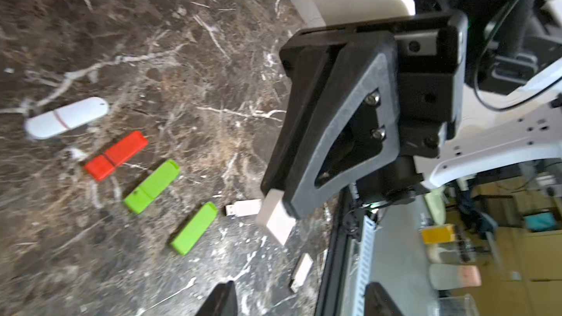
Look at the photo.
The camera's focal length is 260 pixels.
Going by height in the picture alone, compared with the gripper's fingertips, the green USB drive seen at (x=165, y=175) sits higher.
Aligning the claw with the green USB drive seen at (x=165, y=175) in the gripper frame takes 5.3 inches to the left and 2.2 inches down.
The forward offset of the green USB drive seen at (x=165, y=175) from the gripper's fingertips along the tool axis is 6.5 inches.
